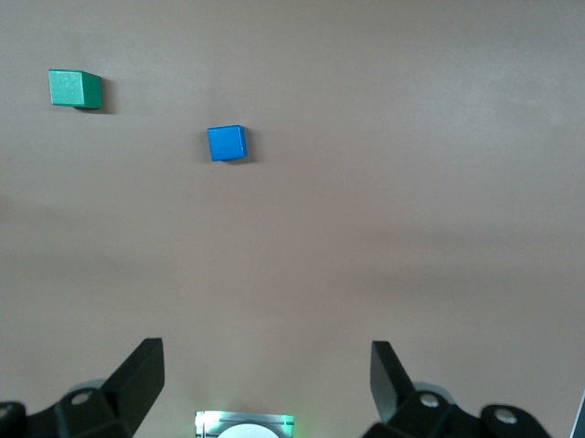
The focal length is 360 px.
horizontal and vertical gripper correction for the blue cube - 3.4 inches to the left; 5.2 inches up
approach-axis distance from the jaw tips to the blue cube - 15.3 inches
